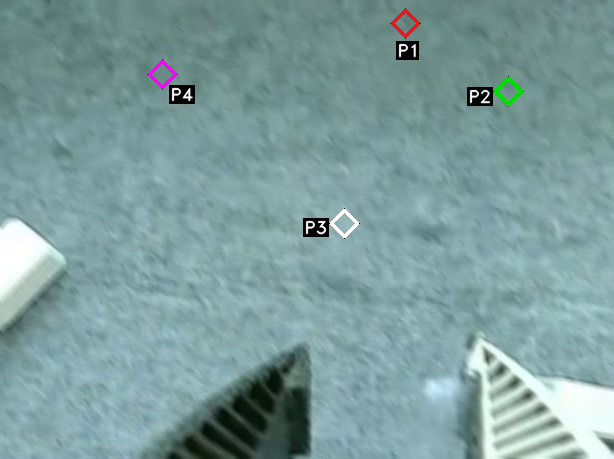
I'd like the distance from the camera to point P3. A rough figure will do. About 31 centimetres.
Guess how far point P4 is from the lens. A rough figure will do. Depth: 32 centimetres.
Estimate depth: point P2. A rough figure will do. I'd say 33 centimetres.
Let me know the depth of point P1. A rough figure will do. About 34 centimetres from the camera.
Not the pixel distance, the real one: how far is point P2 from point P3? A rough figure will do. I'd say 11 centimetres.
